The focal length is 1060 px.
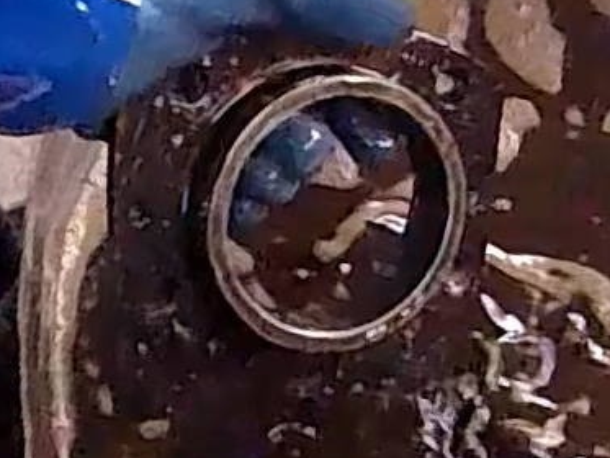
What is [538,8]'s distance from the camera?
552mm

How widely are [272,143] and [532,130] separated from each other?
0.728 ft

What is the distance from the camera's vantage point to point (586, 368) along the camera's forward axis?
46.7 cm

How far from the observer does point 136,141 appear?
342 mm

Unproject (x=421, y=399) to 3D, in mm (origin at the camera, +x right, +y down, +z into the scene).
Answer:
(50, 73, 453)

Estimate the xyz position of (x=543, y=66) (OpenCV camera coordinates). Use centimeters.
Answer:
(12.2, -8.3, 53.6)

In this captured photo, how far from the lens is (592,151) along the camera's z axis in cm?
52.1

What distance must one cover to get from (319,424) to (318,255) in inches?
3.10

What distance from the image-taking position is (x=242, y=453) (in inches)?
17.35

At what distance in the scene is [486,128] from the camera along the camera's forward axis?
1.715ft

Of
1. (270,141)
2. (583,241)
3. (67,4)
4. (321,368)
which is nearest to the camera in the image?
(67,4)

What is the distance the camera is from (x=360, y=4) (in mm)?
338

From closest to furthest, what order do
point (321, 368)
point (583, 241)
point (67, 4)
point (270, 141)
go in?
point (67, 4) < point (270, 141) < point (321, 368) < point (583, 241)

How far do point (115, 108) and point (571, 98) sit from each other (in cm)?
27.9

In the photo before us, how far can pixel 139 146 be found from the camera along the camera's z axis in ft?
1.126

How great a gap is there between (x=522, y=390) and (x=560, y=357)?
24 millimetres

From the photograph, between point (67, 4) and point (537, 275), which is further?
point (537, 275)

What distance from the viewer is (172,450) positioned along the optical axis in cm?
43.8

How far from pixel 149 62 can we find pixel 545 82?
0.886 ft

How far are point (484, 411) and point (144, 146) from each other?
0.200 meters

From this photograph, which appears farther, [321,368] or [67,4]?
[321,368]

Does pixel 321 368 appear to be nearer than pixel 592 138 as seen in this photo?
Yes

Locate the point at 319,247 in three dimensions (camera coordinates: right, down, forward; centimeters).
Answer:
(0.7, 0.9, 48.4)
